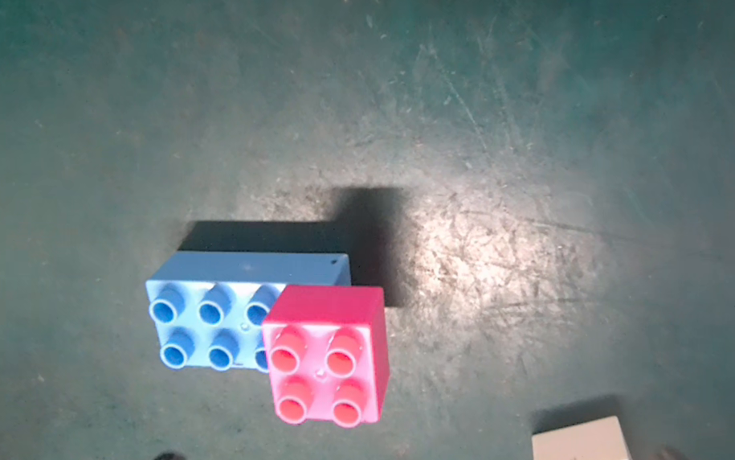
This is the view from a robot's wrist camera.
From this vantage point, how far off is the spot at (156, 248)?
20.4 cm
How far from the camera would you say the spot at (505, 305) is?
18.7 cm
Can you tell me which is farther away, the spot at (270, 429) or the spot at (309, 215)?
The spot at (270, 429)
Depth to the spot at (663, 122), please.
15.2 cm
